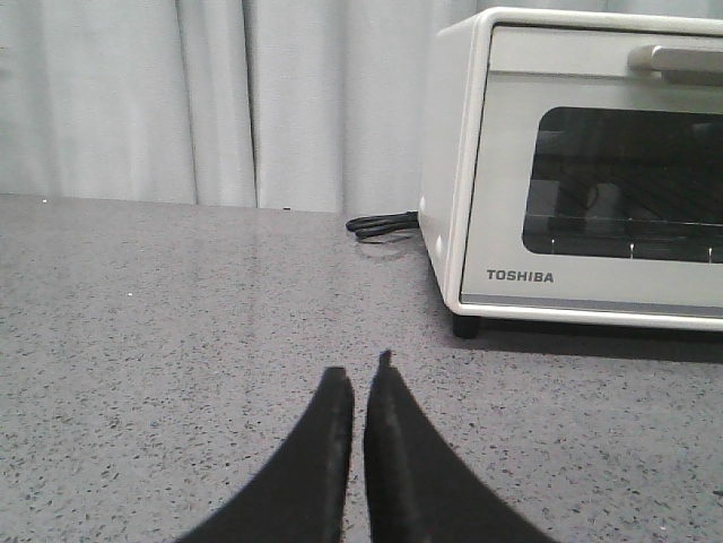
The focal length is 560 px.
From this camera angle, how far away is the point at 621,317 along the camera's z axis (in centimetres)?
33.9

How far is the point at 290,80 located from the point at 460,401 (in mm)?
438

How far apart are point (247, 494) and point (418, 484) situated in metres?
0.021

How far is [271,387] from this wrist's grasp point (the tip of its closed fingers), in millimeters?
202

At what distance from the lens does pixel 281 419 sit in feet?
0.924

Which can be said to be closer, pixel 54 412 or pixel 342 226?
pixel 54 412

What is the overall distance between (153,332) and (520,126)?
0.854 feet

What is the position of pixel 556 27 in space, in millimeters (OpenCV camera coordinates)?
(103, -117, 298)

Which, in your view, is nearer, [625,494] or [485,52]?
[625,494]

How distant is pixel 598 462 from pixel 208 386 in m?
0.201

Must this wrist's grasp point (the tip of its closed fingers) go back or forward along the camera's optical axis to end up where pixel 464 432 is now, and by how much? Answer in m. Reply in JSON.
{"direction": "forward", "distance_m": 0.163}

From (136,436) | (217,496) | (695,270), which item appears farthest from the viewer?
(695,270)

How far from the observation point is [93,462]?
247 mm

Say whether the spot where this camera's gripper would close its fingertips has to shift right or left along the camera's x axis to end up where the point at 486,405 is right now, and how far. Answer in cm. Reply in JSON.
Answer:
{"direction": "right", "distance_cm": 6.8}

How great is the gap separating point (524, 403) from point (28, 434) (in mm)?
248

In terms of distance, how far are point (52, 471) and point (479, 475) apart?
186 millimetres

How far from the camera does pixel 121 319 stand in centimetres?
37.8

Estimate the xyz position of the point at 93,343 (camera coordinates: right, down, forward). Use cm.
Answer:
(-16.5, 5.8, 34.5)

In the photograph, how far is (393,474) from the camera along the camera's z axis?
0.247 ft

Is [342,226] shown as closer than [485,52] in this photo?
No

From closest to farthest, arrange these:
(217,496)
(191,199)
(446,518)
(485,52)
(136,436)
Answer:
(446,518), (217,496), (136,436), (485,52), (191,199)

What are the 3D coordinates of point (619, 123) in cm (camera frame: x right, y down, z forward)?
(14.4, -7.0, 31.3)

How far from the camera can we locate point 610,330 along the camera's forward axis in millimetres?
386

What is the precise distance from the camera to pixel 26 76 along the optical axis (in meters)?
0.635

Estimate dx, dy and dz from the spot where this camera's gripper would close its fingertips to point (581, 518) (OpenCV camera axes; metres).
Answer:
(0.089, 0.076, 0.112)

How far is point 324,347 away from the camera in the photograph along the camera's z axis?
1.159ft

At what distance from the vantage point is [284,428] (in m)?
0.275
